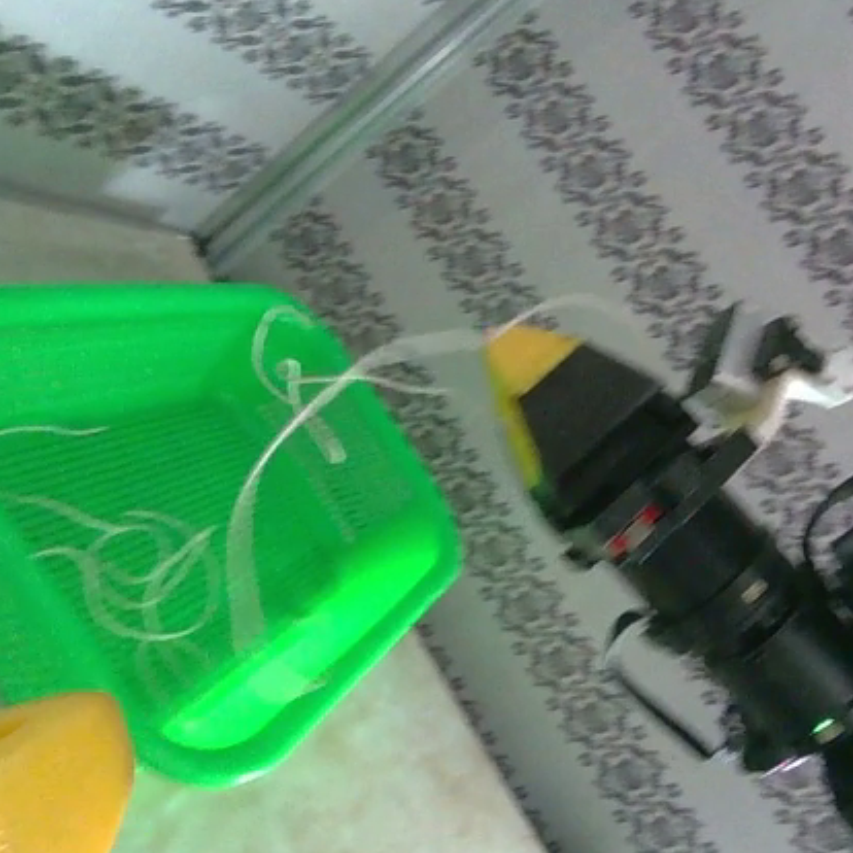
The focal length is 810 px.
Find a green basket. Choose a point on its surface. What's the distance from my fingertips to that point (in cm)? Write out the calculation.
Where the fingertips would meet: pixel (533, 739), depth ≈ 9.4 cm
Green basket: pixel (396, 540), depth ≈ 65.2 cm
Ahead = object depth − fingertip depth = 65.2 − 9.4 = 55.8 cm
Right of the fingertips ≈ -10.5 cm
Down from the fingertips ≈ 4.4 cm
Straight-line distance = √(ahead² + right² + down²) = √(55.8² + (-10.5)² + 4.4²) = 56.9 cm
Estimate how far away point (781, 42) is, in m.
0.654
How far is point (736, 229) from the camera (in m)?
0.677
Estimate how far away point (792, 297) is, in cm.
66.7
